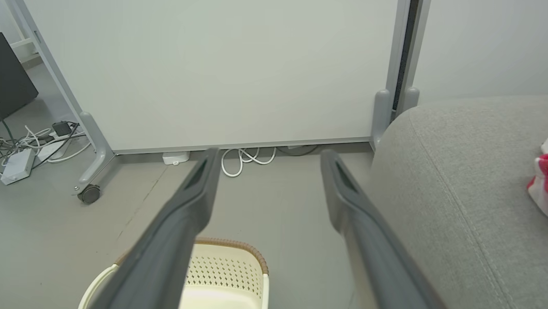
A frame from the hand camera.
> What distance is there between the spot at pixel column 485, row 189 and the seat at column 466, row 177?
2.6 cm
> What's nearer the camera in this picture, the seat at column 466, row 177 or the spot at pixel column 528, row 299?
the spot at pixel column 528, row 299
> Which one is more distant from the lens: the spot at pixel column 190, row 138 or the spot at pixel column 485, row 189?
the spot at pixel column 190, row 138
